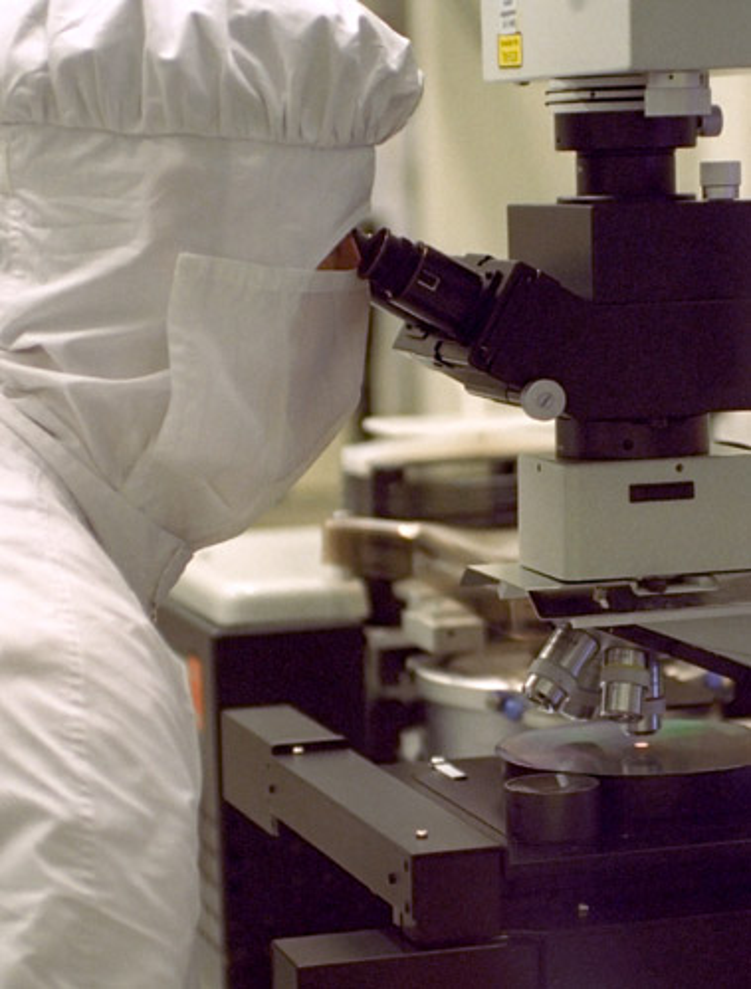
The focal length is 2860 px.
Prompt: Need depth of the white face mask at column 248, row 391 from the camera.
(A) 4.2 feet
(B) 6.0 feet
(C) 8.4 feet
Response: B

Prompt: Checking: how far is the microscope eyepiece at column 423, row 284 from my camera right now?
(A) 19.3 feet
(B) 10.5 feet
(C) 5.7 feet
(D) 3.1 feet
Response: C

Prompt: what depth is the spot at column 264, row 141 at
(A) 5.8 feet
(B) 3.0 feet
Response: A

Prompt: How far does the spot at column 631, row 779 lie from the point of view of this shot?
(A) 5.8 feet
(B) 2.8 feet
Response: A

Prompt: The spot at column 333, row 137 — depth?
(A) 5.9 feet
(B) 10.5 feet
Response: A

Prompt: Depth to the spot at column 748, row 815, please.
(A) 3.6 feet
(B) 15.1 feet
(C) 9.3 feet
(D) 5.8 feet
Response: D

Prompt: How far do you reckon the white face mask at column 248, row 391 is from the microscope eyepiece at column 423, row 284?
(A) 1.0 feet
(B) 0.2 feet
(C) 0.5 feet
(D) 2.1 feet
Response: C

